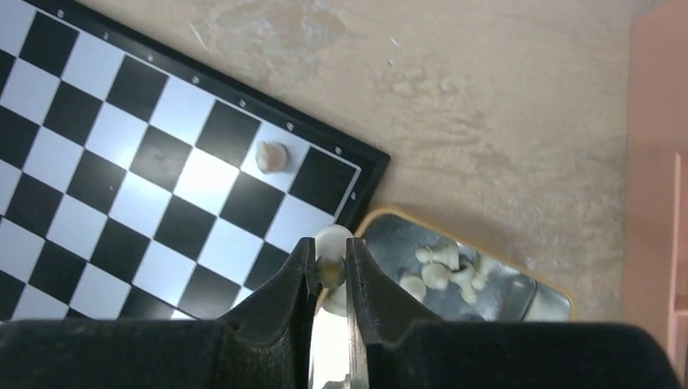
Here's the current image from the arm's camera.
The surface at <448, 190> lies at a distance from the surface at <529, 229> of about 55mm.
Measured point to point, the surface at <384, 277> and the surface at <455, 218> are 167mm apart.
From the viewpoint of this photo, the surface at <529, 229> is 258mm away.
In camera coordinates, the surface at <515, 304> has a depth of 256mm.
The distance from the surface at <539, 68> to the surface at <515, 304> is 143mm.
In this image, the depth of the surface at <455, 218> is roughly 260mm.
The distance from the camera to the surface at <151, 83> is 251mm.
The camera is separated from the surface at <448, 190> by 260mm.
